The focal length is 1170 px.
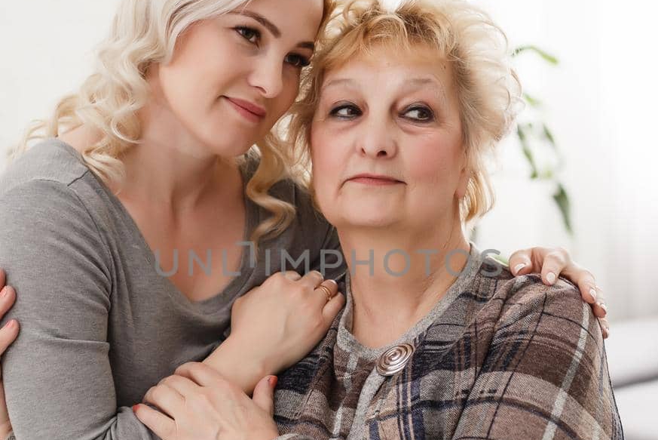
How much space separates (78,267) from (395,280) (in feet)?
1.30

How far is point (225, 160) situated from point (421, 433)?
0.60m

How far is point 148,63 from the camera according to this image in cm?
157

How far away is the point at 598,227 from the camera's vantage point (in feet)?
14.2

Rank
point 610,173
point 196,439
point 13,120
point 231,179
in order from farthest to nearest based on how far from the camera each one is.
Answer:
point 610,173
point 13,120
point 231,179
point 196,439

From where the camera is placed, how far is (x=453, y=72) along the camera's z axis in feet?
4.85

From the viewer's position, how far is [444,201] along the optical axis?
148 cm

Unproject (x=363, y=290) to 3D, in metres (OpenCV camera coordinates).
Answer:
(0.05, 0.09, 1.53)

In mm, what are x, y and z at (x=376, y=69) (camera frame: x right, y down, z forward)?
(59, -186, 1456)

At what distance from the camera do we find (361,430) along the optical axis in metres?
1.40

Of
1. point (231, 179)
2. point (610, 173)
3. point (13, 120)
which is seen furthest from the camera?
point (610, 173)

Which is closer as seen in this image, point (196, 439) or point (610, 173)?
point (196, 439)

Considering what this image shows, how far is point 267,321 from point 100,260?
231 millimetres

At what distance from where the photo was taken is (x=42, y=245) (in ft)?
4.53

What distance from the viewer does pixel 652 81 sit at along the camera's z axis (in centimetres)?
411

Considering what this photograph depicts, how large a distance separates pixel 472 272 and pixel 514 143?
3069 mm

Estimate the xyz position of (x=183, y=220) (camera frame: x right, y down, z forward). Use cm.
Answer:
(-20, 0, 162)

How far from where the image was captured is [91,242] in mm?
1423

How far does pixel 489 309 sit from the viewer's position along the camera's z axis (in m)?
1.41

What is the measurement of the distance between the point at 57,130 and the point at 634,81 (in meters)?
2.92

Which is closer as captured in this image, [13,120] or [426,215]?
[426,215]

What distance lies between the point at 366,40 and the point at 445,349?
40cm

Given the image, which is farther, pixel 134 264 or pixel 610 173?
pixel 610 173
